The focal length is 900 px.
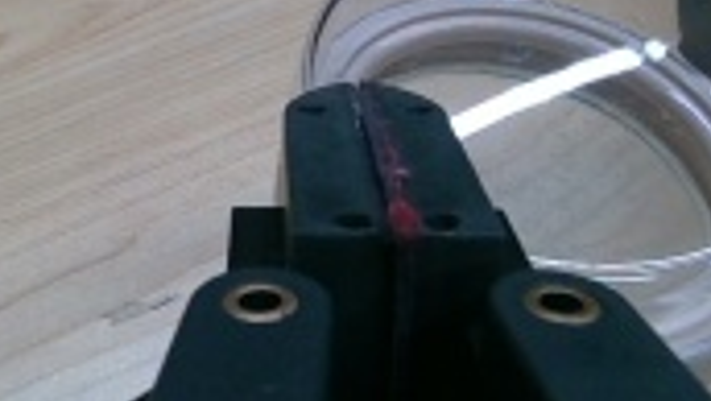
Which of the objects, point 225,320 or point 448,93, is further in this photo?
point 448,93

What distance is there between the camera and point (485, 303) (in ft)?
0.252

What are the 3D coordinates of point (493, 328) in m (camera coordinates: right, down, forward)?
(0.011, 0.010, 0.074)

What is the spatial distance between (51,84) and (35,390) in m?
0.103

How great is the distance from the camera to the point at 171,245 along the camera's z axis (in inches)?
9.26

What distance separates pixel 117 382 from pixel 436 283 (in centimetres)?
14.5

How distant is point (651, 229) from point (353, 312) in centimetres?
7.3

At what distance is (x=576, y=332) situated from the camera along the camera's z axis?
7.1cm

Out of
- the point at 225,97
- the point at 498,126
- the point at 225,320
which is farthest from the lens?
the point at 225,97

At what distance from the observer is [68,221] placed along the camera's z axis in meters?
0.235

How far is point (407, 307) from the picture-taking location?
82 millimetres

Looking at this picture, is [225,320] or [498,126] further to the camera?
[498,126]

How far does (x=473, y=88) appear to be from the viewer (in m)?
0.161

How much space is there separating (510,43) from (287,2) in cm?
16.1

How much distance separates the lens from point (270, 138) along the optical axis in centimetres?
26.6

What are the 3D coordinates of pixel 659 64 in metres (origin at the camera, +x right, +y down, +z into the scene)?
(0.053, -0.024, 0.163)

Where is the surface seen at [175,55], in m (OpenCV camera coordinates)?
(-0.058, -0.047, 0.283)

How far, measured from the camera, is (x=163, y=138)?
259 mm

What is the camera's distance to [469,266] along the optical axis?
0.082m

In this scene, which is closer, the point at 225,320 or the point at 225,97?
the point at 225,320

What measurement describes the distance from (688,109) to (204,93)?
0.158 meters

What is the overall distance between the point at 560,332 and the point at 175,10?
0.251 meters

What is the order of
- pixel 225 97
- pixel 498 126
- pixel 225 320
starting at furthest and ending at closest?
pixel 225 97
pixel 498 126
pixel 225 320
